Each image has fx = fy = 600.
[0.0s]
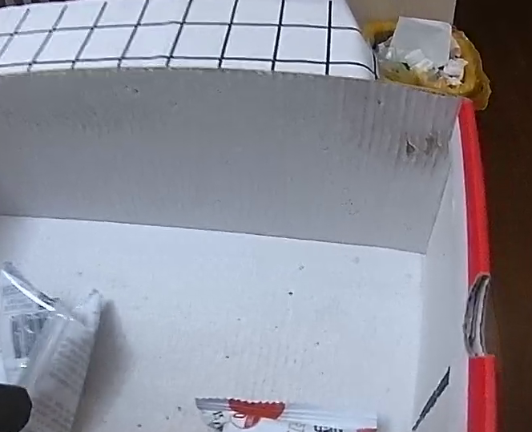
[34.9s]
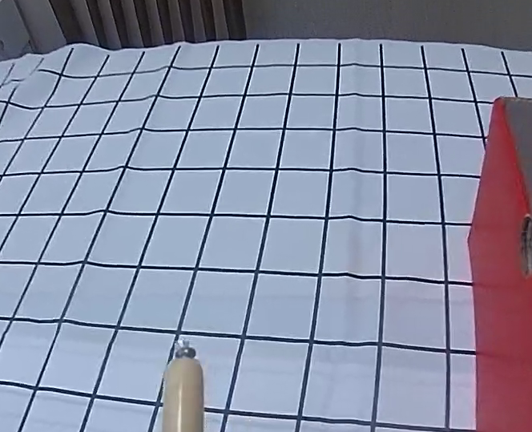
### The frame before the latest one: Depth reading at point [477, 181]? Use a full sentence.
The camera sees point [477, 181] at a depth of 20.9 centimetres.

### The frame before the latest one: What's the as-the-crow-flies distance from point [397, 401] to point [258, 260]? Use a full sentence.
A straight line from point [397, 401] to point [258, 260] would be 10.3 centimetres long.

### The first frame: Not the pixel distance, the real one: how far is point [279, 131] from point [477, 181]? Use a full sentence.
As the crow flies, point [279, 131] to point [477, 181] is 9.5 centimetres.

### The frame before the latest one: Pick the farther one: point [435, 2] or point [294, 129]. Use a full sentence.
Of point [435, 2] and point [294, 129], the one farther from the camera is point [435, 2].

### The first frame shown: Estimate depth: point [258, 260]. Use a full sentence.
Point [258, 260] has a depth from the camera of 31.3 centimetres.

